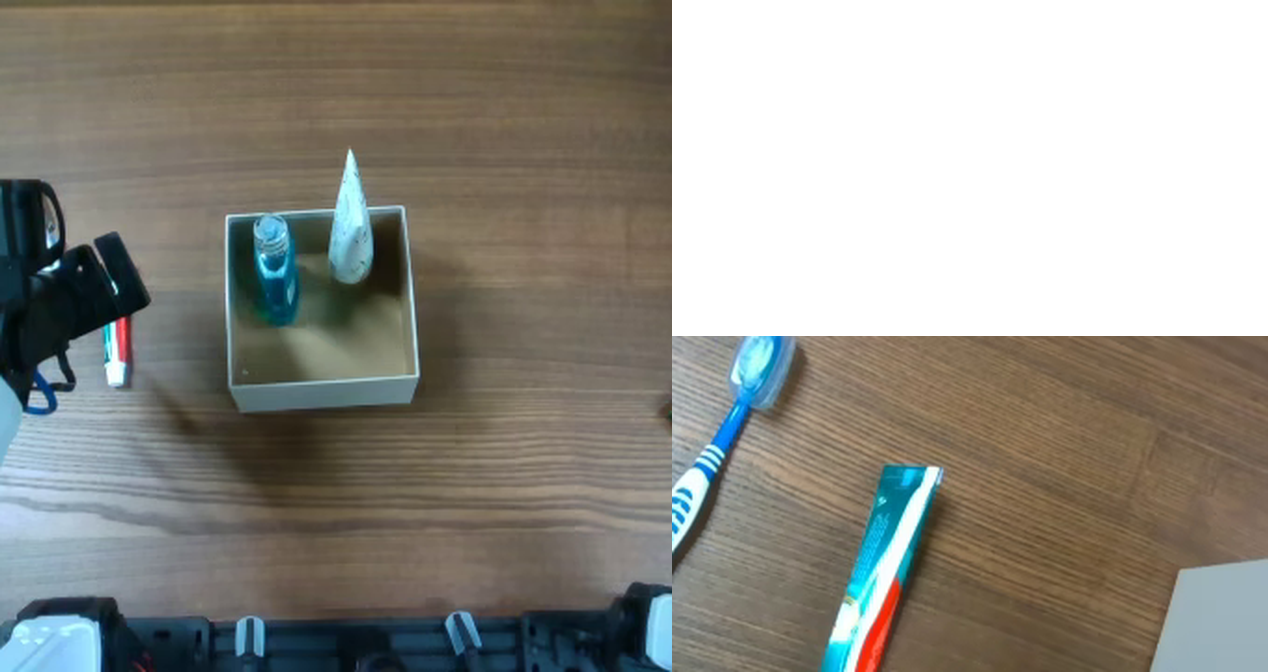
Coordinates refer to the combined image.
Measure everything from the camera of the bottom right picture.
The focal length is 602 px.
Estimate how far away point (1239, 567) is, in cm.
24.0
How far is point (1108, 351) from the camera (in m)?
0.282
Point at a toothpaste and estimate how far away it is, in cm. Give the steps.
Pixel: (862, 637)
Edge pixels: (835, 625), (886, 641)
Size in pixels = sqrt((886 - 835)^2 + (641 - 625)^2) = 53 px
Real size ≈ 2.2 cm
Depth = focal length * real size / size in pixels = 602 * 2.2 / 53 = 25.0 cm
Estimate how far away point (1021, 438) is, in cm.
27.3
